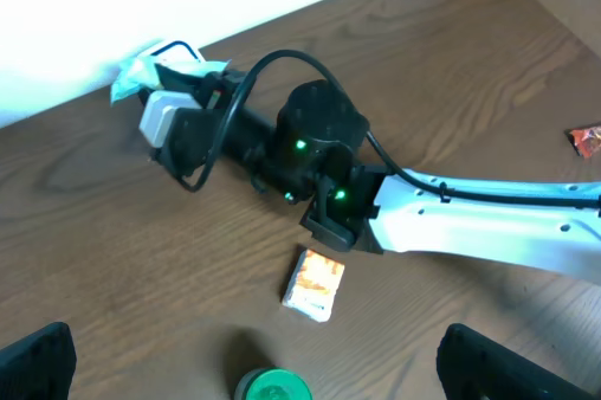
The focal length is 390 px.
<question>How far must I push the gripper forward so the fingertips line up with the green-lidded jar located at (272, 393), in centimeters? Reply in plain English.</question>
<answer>Counting only the direction the gripper points, the green-lidded jar located at (272, 393) is ahead of the jaw tips by 17 centimeters.</answer>
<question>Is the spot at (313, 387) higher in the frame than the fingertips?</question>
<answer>No.</answer>
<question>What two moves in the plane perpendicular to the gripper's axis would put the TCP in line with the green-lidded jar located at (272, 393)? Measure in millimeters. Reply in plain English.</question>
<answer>To line the gripper up with the green-lidded jar located at (272, 393) in its own frame, it should move 18 millimeters right and 240 millimeters down.</answer>
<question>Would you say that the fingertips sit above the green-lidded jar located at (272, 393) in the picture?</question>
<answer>Yes.</answer>
